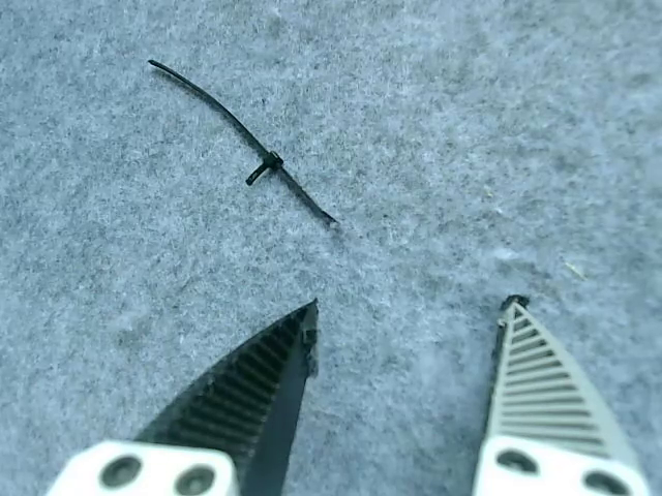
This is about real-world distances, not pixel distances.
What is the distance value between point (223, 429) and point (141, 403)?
0.087m

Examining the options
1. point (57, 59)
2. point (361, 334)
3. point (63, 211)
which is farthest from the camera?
point (57, 59)

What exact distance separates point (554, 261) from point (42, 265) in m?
0.186

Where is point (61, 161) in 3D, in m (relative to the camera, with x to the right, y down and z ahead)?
(-0.113, -0.036, 0.197)

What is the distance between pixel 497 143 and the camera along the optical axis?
5.20 inches

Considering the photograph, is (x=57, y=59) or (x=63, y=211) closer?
(x=63, y=211)

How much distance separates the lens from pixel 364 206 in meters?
0.143

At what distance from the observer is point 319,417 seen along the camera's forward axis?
0.135m

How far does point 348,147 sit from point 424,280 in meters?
0.050

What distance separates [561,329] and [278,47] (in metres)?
0.130

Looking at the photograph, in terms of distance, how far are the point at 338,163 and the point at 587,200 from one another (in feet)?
0.233

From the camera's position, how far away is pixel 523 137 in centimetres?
12.9

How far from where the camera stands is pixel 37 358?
0.589 feet

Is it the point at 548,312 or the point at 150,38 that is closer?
the point at 548,312

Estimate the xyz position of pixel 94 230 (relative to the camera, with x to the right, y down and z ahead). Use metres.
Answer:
(-0.091, -0.006, 0.182)

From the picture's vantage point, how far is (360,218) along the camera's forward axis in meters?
0.143

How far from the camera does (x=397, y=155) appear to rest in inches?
5.61

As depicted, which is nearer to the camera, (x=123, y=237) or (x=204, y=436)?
(x=204, y=436)

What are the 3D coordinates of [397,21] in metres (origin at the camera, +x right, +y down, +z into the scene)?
(0.022, -0.072, 0.150)

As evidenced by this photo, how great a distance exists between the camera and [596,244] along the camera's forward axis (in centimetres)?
11.7

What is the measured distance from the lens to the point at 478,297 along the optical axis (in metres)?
0.126

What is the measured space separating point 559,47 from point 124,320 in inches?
6.47

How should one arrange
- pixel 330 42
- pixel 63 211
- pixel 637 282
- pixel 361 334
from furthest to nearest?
pixel 63 211, pixel 330 42, pixel 361 334, pixel 637 282
